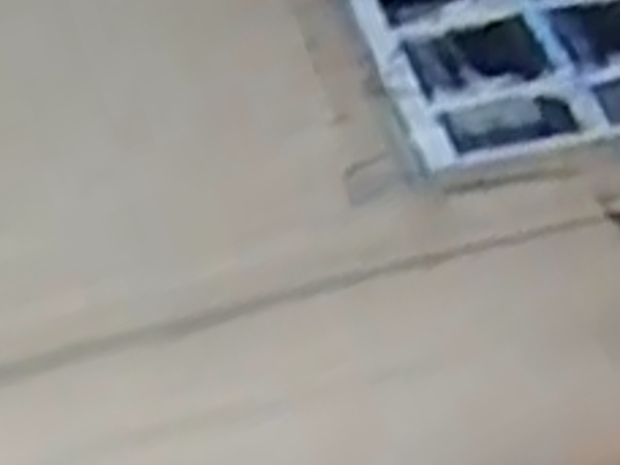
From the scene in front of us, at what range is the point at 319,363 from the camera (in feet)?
2.36

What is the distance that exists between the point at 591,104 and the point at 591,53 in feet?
0.15

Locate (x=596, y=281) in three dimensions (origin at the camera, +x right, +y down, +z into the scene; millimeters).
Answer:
(138, 23, 757)

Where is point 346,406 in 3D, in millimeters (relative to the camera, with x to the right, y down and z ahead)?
(16, 77, 702)

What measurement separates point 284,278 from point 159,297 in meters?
0.06

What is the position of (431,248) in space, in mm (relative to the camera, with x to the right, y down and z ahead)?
(60, 8, 776)

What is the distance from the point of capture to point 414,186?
0.82 meters

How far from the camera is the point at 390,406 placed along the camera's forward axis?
2.304 feet

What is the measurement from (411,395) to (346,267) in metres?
0.09

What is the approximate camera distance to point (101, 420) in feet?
2.31

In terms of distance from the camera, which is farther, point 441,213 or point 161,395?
point 441,213

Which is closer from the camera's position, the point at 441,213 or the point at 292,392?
the point at 292,392

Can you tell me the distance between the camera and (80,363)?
0.74 meters

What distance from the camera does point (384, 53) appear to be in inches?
37.17

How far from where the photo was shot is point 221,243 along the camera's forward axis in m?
0.80

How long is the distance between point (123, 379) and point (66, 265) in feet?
0.34

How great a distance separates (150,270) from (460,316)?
0.16m

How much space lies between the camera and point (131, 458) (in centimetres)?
68.2

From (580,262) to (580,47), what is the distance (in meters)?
0.19

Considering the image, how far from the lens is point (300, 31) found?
0.91 metres
